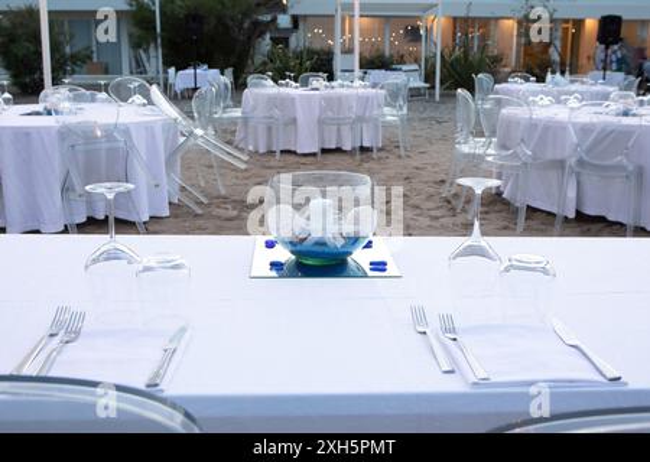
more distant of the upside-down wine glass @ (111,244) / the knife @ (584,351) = The upside-down wine glass
